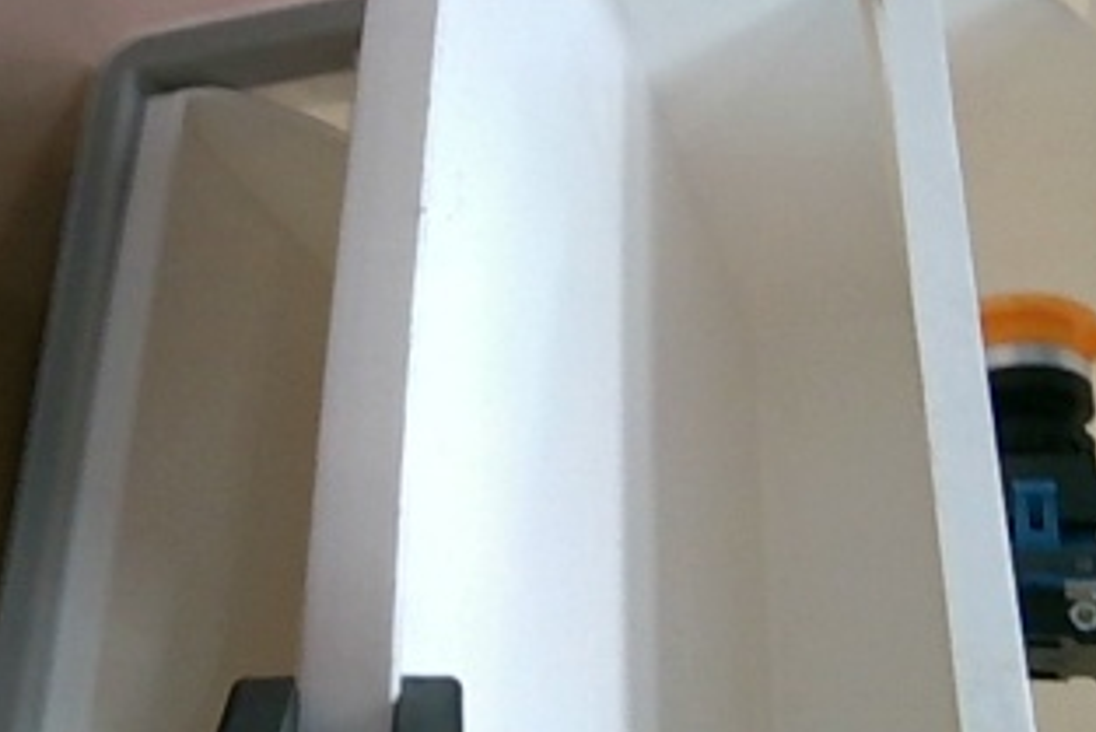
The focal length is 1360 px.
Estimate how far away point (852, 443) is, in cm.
36.0
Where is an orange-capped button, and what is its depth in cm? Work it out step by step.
Location: (1048, 513)
Edges: (1043, 297), (1062, 678)
Size in the image = √((1062 − 1043)² + (678 − 297)²) = 381 px
Physical size ≈ 8.2 cm
Distance = focal length × physical size ÷ size in the image = 1360 × 8.2 ÷ 381 = 29.3 cm
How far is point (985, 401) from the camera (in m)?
0.264
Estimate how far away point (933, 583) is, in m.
0.329
